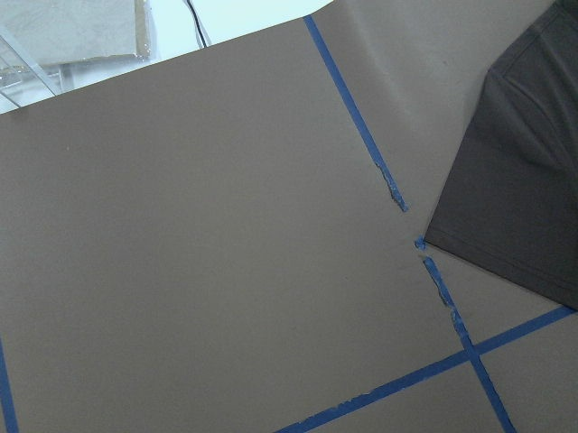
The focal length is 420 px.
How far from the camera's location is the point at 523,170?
43.5 centimetres

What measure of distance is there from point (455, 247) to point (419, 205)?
54 millimetres

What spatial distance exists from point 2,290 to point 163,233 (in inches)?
6.29

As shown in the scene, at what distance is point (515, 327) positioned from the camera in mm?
392

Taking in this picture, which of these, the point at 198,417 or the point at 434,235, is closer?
the point at 198,417

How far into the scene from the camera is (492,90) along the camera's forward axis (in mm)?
462

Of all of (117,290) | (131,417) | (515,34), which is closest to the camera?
(131,417)

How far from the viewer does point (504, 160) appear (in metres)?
0.439

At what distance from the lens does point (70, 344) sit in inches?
15.20

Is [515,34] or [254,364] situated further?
[515,34]

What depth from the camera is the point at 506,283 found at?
403 mm

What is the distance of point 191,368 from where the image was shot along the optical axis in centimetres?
38.1

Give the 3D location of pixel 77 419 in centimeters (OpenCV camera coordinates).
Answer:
(-18.7, 17.7, 36.9)

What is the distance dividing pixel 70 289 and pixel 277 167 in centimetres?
23.3

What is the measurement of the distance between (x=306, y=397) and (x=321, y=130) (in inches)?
10.43

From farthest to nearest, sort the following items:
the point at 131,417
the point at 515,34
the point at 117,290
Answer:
the point at 515,34 > the point at 117,290 > the point at 131,417

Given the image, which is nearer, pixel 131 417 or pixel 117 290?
pixel 131 417

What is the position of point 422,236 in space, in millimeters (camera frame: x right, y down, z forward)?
(131, 18, 415)

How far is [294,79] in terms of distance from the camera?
46.5cm

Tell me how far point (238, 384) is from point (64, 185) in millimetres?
265

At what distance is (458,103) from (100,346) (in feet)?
1.439

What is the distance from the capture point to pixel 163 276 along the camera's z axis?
40.4 centimetres

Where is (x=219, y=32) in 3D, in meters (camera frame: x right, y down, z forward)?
(-0.095, -0.255, 0.574)
